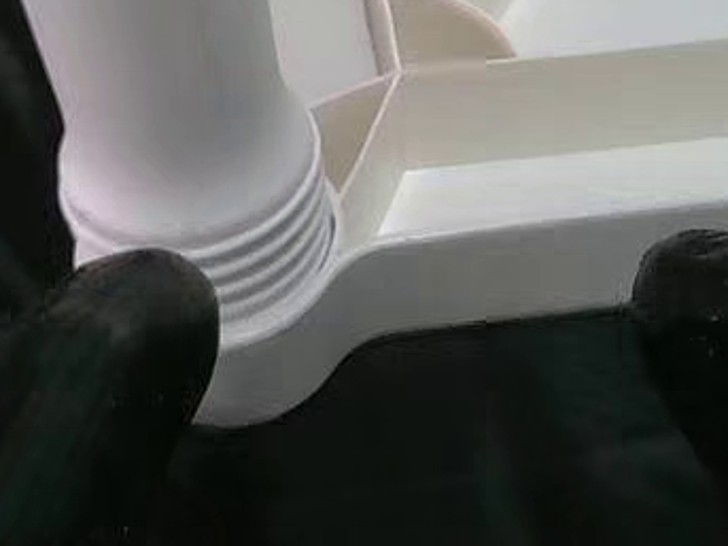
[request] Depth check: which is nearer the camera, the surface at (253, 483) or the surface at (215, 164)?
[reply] the surface at (215, 164)
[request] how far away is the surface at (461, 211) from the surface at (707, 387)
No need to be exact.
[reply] 6 centimeters
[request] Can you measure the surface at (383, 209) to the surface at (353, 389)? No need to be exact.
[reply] 3 centimeters
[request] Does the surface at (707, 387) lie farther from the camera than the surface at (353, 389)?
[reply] nope
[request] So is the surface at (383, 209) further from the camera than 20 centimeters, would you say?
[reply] nope
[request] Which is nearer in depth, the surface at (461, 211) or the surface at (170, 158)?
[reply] the surface at (170, 158)
